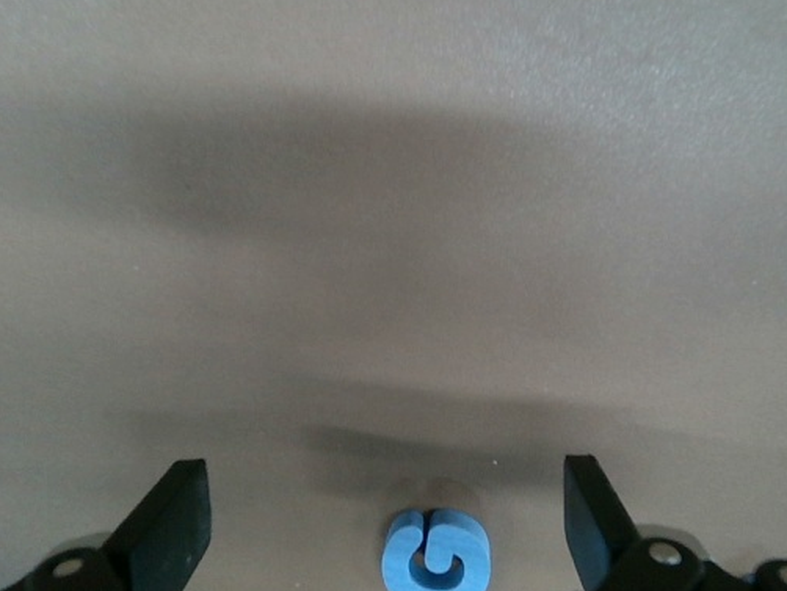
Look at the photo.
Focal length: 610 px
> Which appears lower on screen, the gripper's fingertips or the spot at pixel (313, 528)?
the spot at pixel (313, 528)
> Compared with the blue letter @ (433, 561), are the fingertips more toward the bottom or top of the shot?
top
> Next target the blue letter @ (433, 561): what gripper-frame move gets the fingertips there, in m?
right by 0.01 / down by 0.03 / forward by 0.00
